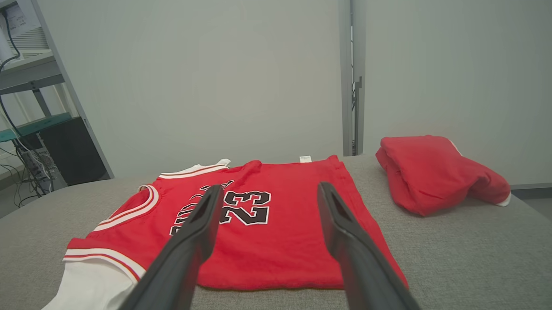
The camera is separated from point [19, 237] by 37.7 cm.
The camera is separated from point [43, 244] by 34.7 cm.
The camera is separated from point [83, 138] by 161.0 cm.
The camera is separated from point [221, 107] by 80.1 cm.
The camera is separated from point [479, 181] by 29.2 cm.
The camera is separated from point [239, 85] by 76.7 cm.
